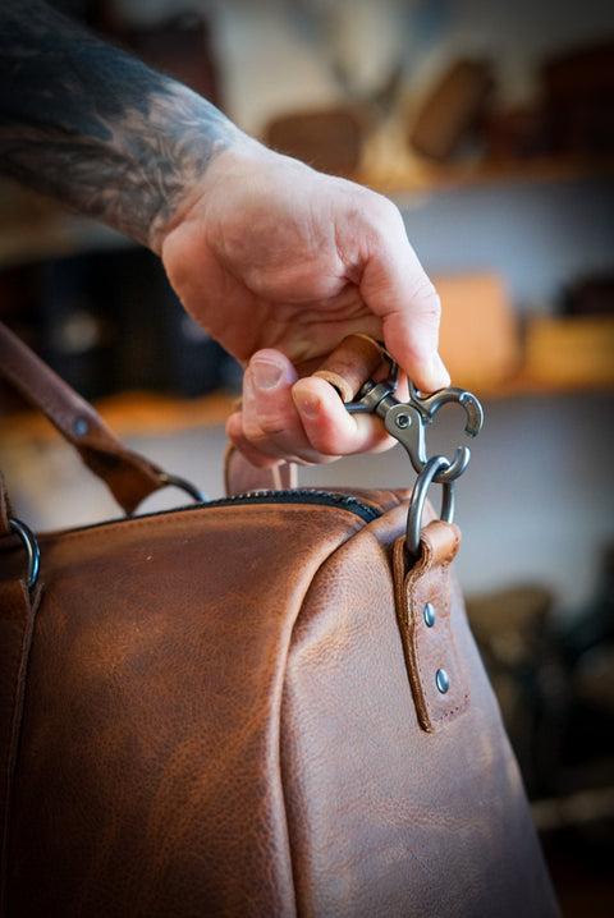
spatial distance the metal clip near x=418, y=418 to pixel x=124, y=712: 5.7 inches
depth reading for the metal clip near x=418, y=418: 19.5 inches
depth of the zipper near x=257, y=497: 19.7 inches
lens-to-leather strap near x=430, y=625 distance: 18.7 inches
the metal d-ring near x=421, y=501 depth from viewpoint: 18.4 inches
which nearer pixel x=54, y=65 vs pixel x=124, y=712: Pixel x=124, y=712
